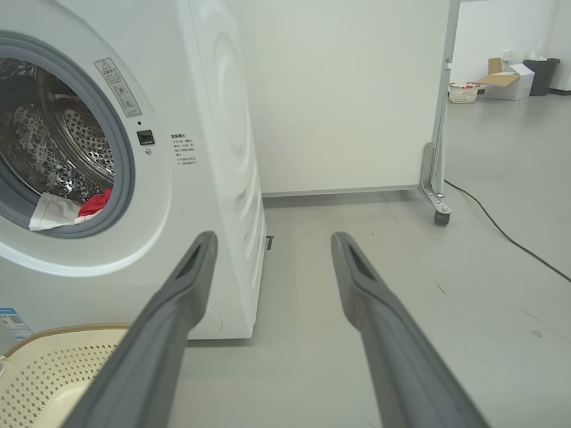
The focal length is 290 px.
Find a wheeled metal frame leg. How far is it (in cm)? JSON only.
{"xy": [427, 158], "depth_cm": 98.2}
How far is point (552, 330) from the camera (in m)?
0.57
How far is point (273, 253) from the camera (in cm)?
94.6
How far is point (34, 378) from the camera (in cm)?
55.5
